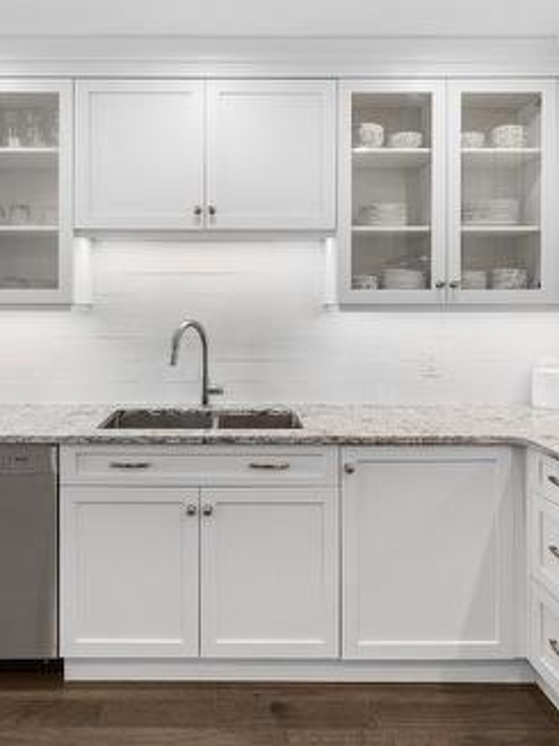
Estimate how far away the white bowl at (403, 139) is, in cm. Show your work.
Opposite edges: (387, 140), (423, 140)
Real size: about 14.4 cm
Apparent size = 423 - 387 = 36 px
Focal length: about 660 px
Distance from the camera = focal length * real size / apparent size = 660 * 14.4 / 36 = 264.0 cm
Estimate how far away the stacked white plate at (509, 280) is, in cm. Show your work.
Opposite edges: (490, 278), (528, 279)
Real size: about 15.2 cm
Apparent size = sqrt((528 - 490)^2 + (279 - 278)^2) = 38 px
Distance from the camera = focal length * real size / apparent size = 660 * 15.2 / 38 = 264.0 cm
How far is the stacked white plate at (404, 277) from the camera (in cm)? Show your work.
Opposite edges: (383, 279), (426, 279)
Real size: about 17.3 cm
Apparent size = 426 - 383 = 43 px
Distance from the camera = focal length * real size / apparent size = 660 * 17.3 / 43 = 265.5 cm
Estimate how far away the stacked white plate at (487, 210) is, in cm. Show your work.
Opposite edges: (461, 212), (520, 211)
Real size: about 23.9 cm
Apparent size = sqrt((520 - 461)^2 + (212 - 211)^2) = 59 px
Distance from the camera = focal length * real size / apparent size = 660 * 23.9 / 59 = 267.4 cm
